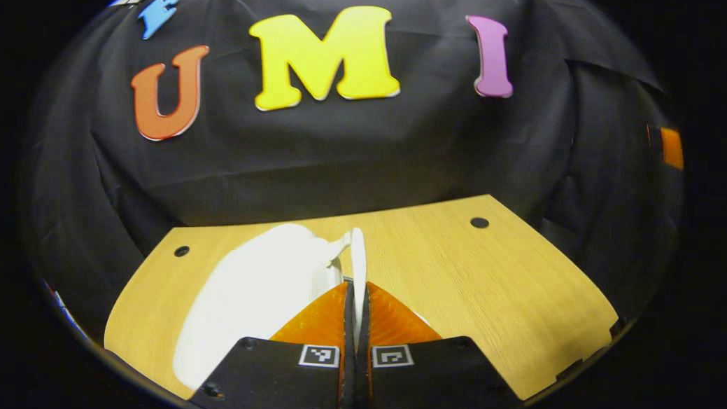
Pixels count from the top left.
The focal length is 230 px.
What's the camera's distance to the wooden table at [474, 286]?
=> about 35.2 cm
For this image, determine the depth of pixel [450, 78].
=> about 43.0 cm
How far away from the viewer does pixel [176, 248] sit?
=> about 46.3 cm
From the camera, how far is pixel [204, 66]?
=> about 34.2 cm
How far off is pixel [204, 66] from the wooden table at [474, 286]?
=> about 83.2 cm
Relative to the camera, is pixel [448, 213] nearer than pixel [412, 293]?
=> no
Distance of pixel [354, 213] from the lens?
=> about 60.9 cm
